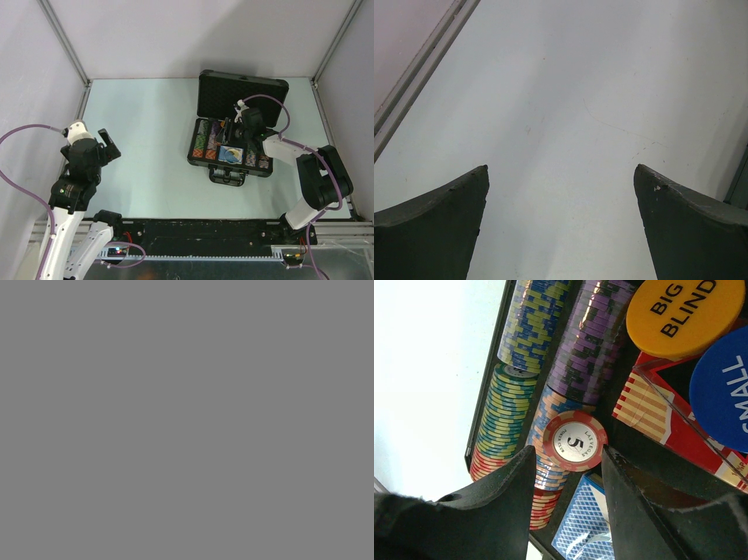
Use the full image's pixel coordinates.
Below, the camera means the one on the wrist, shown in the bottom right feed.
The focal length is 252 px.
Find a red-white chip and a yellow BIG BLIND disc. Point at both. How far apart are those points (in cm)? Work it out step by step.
Red-white chip: pixel (575, 441), depth: about 14.4 cm
Yellow BIG BLIND disc: pixel (685, 315), depth: about 10.6 cm
Offset across the image: about 7.3 cm
Depth offset = 14.4 - 10.6 = 3.8 cm
Distance = sqrt(offset across the image^2 + depth offset^2) = sqrt(7.3^2 + 3.8^2) = 8.2 cm
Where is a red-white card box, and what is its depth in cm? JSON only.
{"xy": [653, 414], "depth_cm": 12.7}
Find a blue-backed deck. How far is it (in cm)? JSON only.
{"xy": [582, 525], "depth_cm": 16.0}
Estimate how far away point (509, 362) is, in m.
0.170
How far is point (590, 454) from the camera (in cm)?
14.4
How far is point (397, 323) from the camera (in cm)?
39.8
